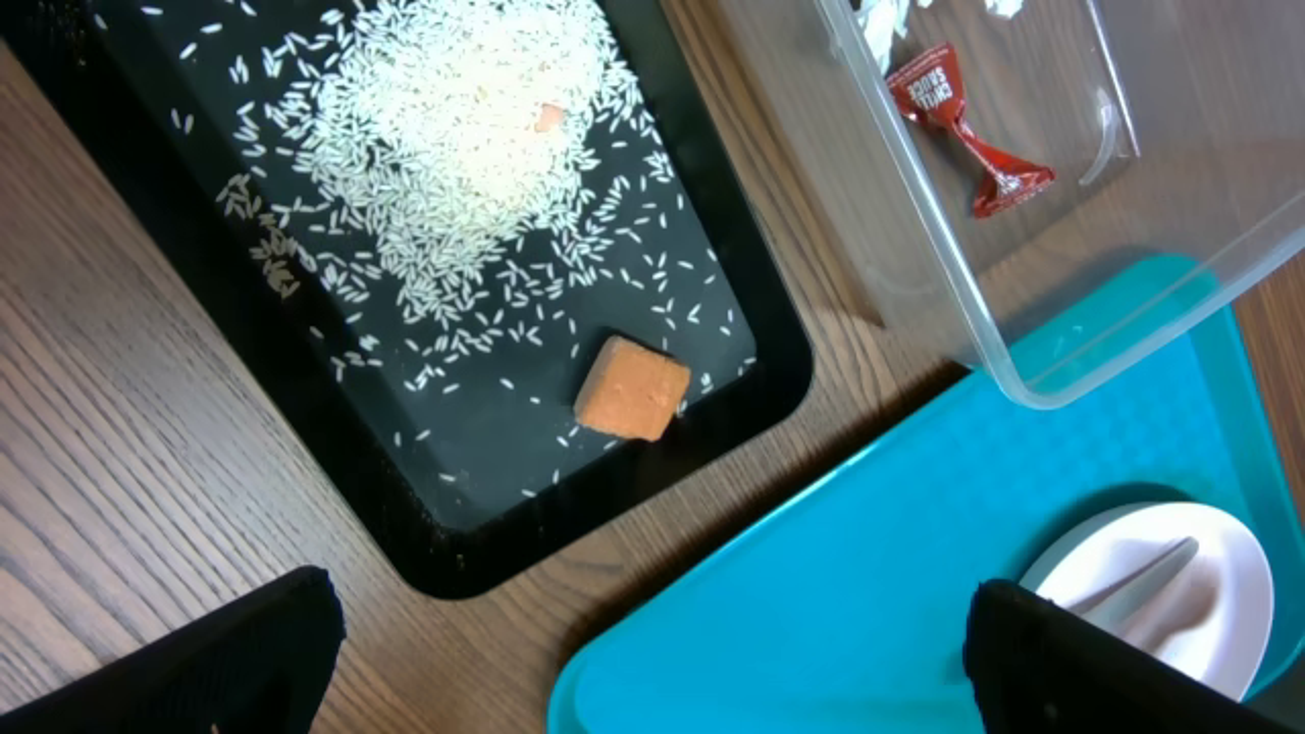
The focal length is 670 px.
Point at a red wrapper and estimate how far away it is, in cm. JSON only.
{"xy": [926, 84], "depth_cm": 27.8}
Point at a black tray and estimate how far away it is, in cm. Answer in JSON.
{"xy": [474, 498], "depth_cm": 29.3}
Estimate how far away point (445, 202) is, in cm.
26.3
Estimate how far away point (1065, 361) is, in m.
0.25
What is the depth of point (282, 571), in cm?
28.4
